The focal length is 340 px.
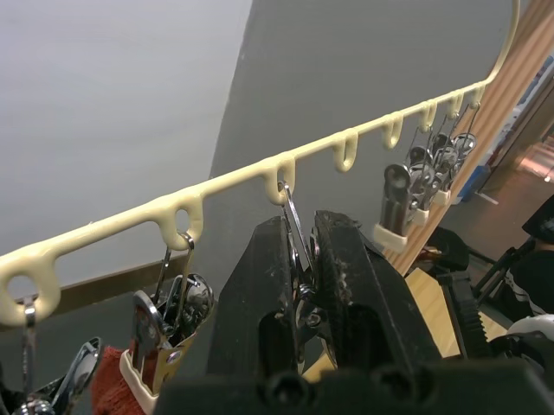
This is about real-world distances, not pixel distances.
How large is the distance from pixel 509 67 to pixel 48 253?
408mm

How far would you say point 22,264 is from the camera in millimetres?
75

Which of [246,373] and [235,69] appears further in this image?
[235,69]

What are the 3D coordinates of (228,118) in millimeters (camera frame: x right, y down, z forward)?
(-138, -238, 940)

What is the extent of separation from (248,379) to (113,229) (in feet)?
0.164

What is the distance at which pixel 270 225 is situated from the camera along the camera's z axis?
0.305 ft

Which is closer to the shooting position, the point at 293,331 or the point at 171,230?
the point at 293,331

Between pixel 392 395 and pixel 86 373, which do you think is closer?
pixel 392 395

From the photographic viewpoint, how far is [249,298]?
0.067 m

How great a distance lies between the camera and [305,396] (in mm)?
49

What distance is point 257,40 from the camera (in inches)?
33.13

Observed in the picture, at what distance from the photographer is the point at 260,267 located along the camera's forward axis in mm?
74

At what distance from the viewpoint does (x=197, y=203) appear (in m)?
0.090

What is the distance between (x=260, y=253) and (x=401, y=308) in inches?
1.27

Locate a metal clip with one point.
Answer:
[294, 222]

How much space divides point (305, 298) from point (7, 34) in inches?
31.06

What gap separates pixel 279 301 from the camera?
0.215 ft

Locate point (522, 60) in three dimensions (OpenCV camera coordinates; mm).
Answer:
(238, -138, 325)
